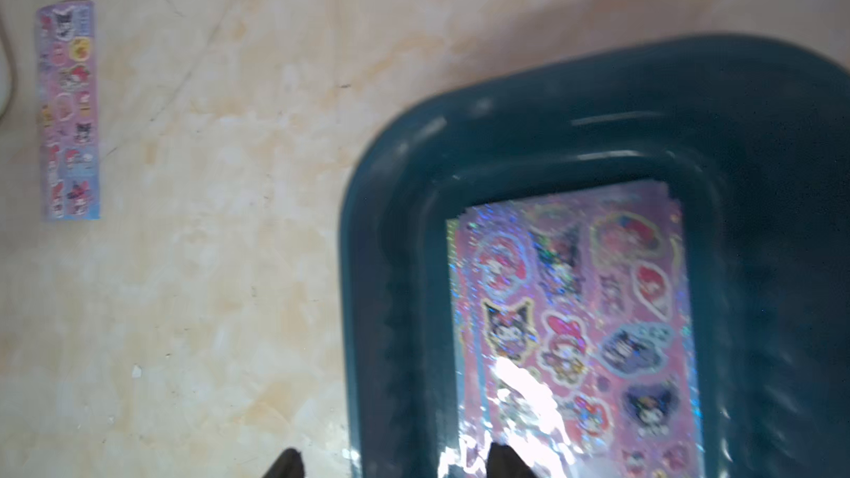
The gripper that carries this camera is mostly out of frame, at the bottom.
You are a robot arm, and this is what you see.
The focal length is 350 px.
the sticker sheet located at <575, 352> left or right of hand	right
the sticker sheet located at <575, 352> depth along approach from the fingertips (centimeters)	6.6
